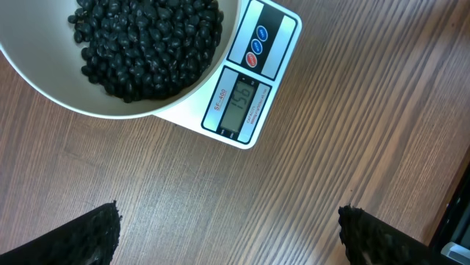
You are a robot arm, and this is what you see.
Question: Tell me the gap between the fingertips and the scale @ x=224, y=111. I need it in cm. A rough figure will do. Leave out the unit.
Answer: 17

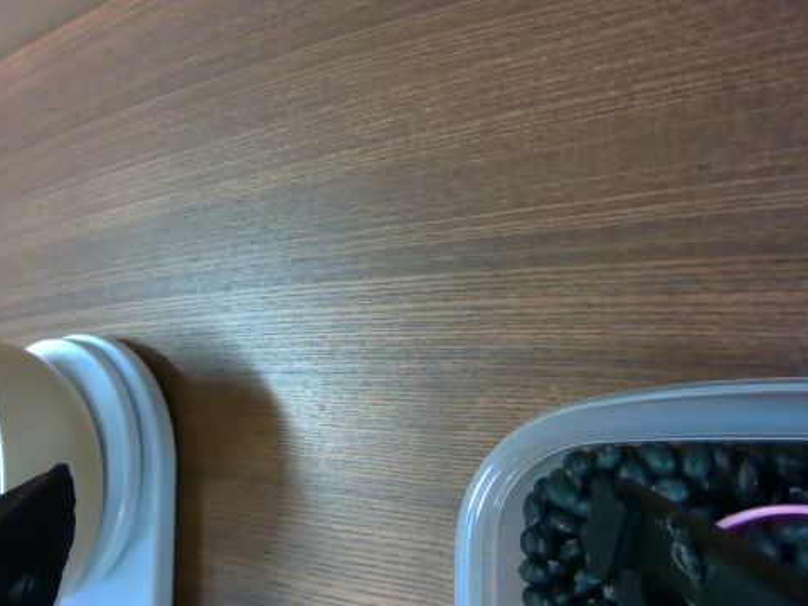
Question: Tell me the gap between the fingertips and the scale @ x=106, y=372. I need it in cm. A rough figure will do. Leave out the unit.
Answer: 23

